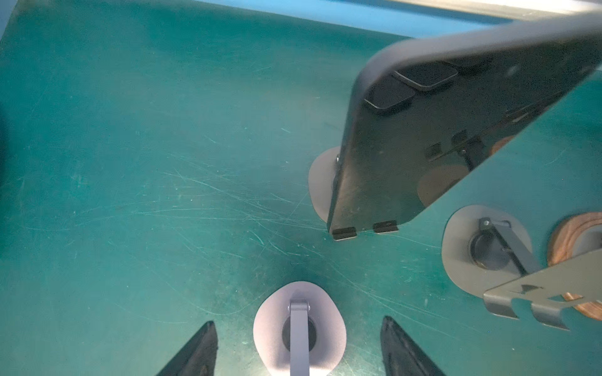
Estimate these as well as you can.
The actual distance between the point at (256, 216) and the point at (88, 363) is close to 21 centimeters.
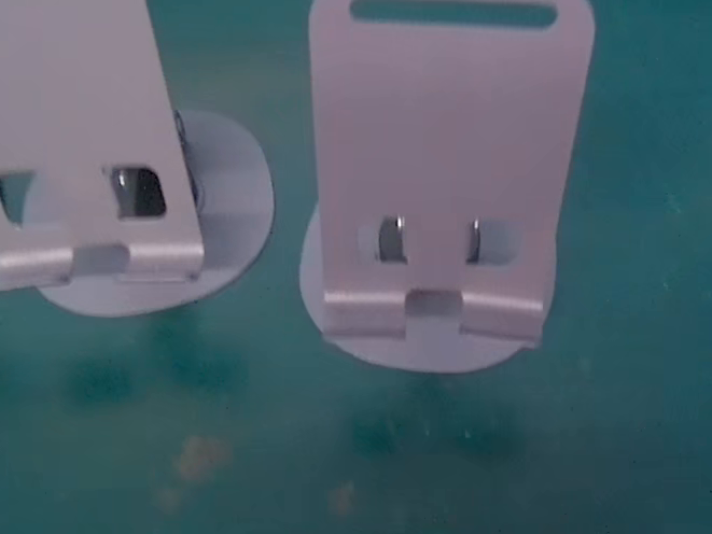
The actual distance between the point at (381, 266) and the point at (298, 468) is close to 6 centimeters.
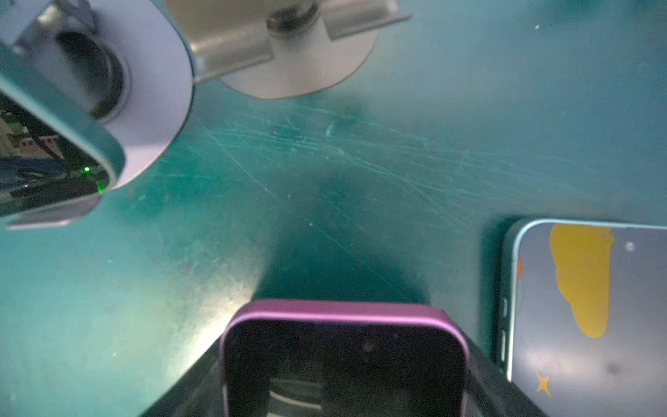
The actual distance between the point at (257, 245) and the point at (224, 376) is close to 4 centimeters.
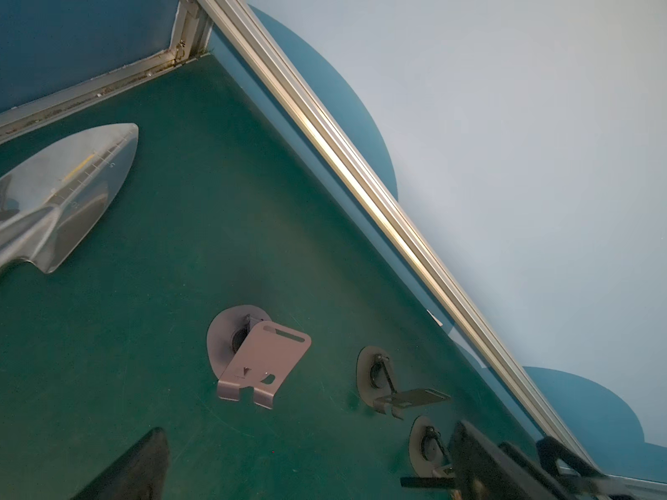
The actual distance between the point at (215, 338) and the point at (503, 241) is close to 41 centimeters.
